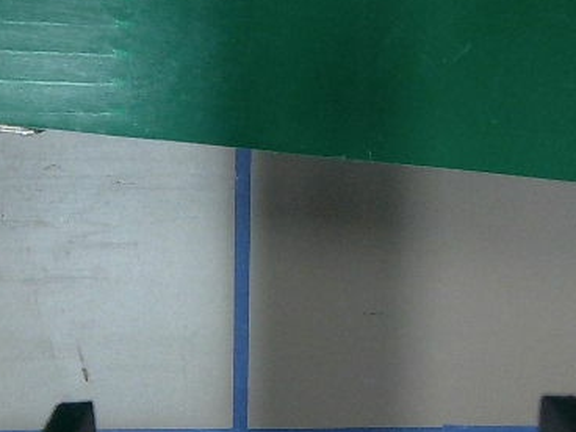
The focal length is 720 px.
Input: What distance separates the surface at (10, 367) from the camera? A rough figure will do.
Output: 48 centimeters
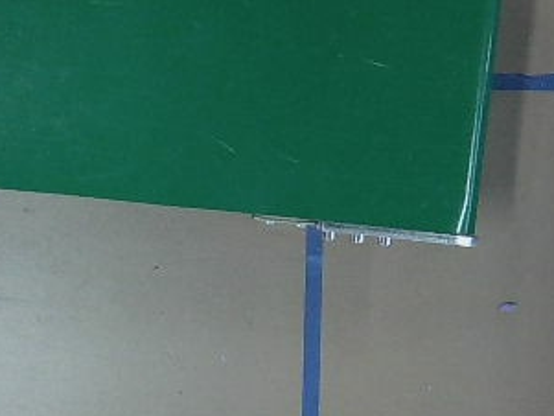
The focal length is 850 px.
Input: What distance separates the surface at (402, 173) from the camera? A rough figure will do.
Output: 42 centimeters
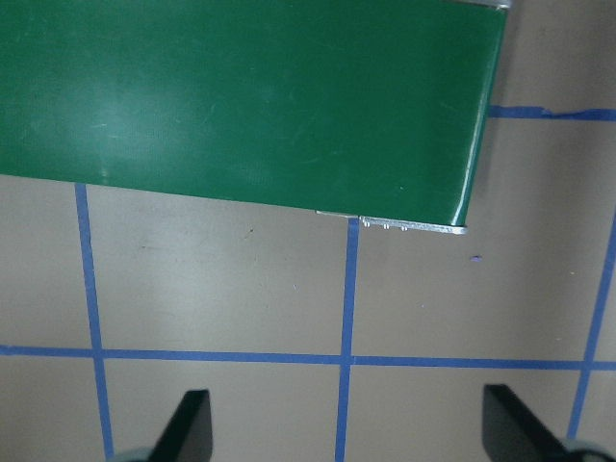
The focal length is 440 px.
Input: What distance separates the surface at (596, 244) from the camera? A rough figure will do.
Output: 41 centimeters
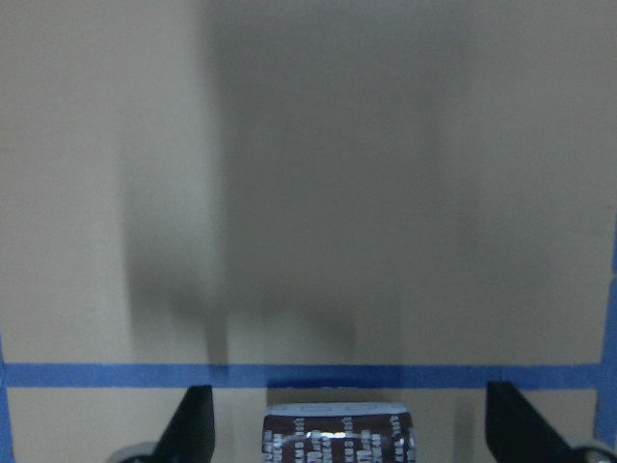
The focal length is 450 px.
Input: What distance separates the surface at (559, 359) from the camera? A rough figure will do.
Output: 17 centimeters
